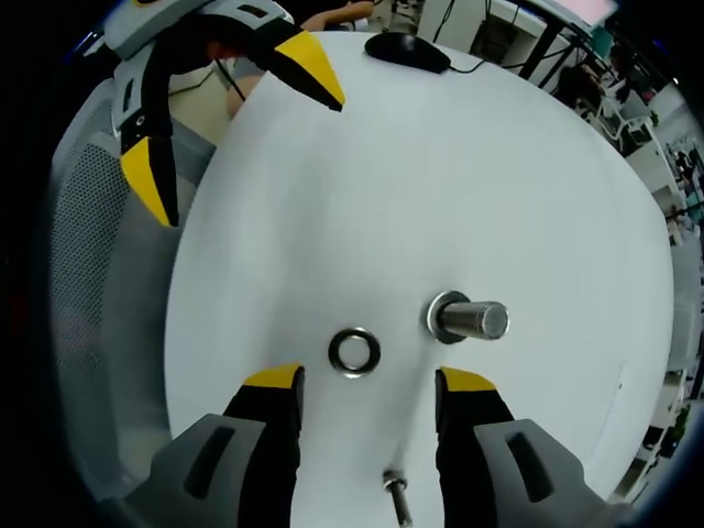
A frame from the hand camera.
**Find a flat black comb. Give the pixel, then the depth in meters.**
This photo doesn't show any flat black comb.

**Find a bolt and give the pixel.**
x=469, y=319

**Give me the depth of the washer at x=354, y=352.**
About 0.154 metres.

